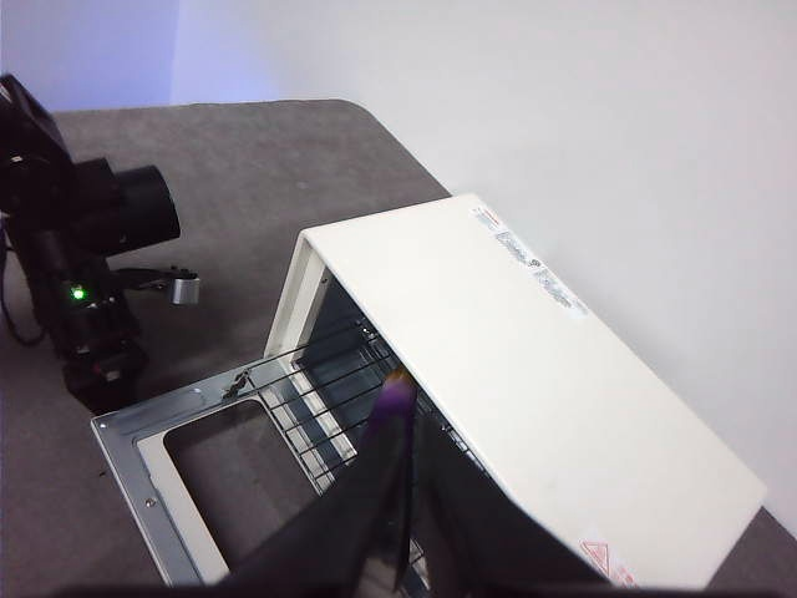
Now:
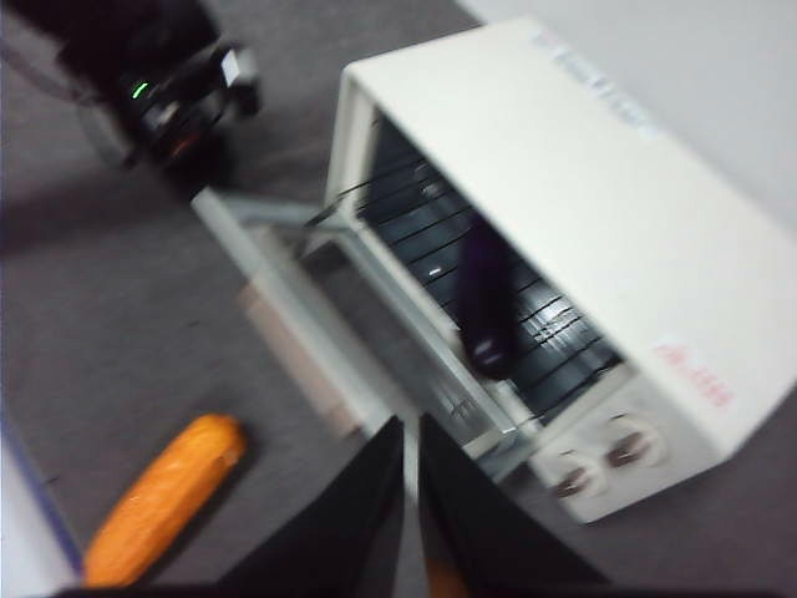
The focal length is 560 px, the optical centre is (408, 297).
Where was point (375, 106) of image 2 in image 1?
[325, 266]
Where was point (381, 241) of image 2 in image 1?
[317, 389]
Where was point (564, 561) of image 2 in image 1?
on the gripper
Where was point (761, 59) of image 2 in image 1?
[675, 246]
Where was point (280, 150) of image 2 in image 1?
[225, 283]
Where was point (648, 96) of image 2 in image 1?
[575, 264]
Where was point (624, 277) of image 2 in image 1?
[553, 462]
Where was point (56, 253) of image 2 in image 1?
out of view
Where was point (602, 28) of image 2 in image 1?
[536, 200]
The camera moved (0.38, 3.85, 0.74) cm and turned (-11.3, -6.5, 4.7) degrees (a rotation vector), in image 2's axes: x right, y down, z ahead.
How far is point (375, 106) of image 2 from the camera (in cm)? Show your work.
In image 1: (325, 266)
Lens distortion: small
Corrected for the turn = (325, 266) rotated by (11.3, 6.5, -4.7) degrees = (381, 158)
Shift in y = 158 − 106 = 52 px
Pixels from centre = 158 − 297 = -139 px
Depth = (focal length × move down − pixels from centre × move ahead) / shift = (560 × 3.85 − (-139) × 0.74) / 52 = (2156 − (-102.86)) / 52 = 2258.86 / 52 = 43.4 cm
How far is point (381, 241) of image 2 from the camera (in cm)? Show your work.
In image 1: (317, 389)
Lens distortion: small
Corrected for the turn = (317, 389) rotated by (11.3, 6.5, -4.7) degrees = (385, 282)
Shift in y = 282 − 241 = 41 px
Pixels from centre = 282 − 297 = -15 px
Depth = (focal length × move down − pixels from centre × move ahead) / shift = (560 × 3.85 − (-15) × 0.74) / 41 = (2156 − (-11.1)) / 41 = 2167.1 / 41 = 52.9 cm
